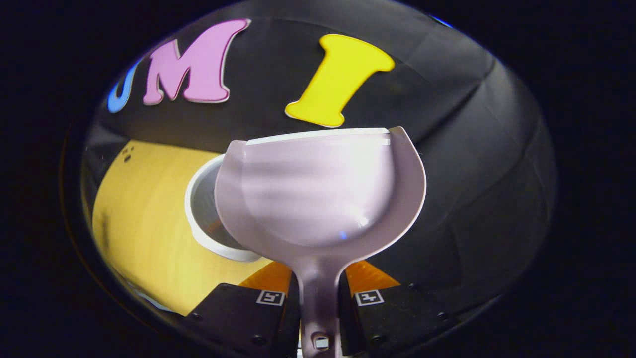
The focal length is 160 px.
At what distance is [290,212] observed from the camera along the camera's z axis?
0.548 ft

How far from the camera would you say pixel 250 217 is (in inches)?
6.34

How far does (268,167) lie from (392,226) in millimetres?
154

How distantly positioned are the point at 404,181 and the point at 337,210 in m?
0.080

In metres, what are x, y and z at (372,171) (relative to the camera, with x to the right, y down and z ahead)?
(0.060, -0.014, 0.172)

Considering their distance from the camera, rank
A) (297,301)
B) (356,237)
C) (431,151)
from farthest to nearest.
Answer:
(431,151) > (356,237) > (297,301)

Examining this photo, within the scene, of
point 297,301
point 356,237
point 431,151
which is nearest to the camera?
point 297,301

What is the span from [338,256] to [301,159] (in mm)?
122

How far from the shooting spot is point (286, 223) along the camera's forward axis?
6.38 inches

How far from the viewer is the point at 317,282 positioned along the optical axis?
0.305 feet

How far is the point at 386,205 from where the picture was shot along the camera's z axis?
0.517 ft

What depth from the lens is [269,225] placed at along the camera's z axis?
161mm

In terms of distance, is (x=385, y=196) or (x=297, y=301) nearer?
(x=297, y=301)

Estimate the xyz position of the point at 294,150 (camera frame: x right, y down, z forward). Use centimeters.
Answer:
(-2.9, -4.3, 18.0)

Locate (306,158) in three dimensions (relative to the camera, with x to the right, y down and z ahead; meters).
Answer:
(-0.014, -0.032, 0.179)

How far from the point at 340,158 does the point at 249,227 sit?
0.129 metres

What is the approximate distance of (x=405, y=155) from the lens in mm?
155

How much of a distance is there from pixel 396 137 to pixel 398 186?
66mm

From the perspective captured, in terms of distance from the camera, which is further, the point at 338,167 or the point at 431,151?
the point at 431,151

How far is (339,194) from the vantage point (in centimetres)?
17.1

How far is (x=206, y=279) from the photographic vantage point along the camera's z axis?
322mm

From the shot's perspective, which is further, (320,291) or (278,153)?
(278,153)

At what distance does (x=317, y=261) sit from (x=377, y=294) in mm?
61
